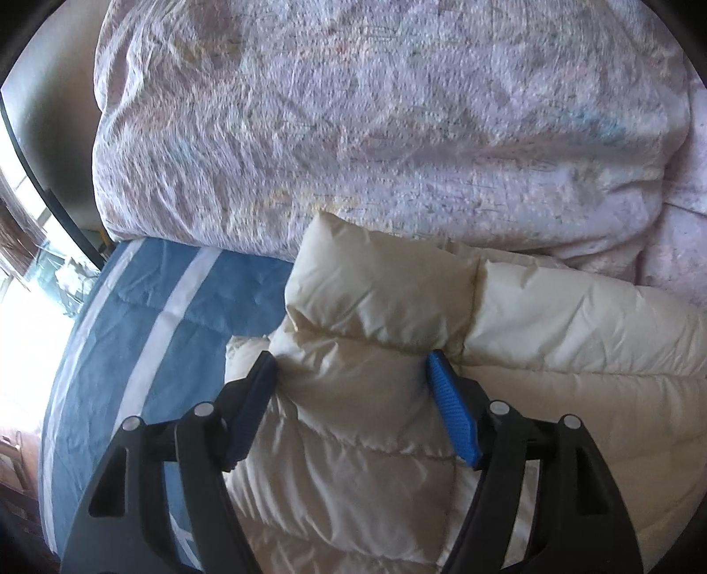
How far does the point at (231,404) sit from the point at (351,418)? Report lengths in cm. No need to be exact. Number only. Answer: 6
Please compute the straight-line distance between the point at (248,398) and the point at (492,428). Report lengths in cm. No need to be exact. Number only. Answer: 8
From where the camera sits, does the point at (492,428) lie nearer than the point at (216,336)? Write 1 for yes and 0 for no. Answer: 1
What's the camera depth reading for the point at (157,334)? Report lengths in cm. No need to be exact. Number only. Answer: 36
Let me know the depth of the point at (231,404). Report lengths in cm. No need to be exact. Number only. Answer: 8
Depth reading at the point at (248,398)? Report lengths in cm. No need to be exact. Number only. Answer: 8
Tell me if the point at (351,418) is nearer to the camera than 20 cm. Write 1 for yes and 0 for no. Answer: 1
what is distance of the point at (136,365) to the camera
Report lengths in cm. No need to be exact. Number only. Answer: 33
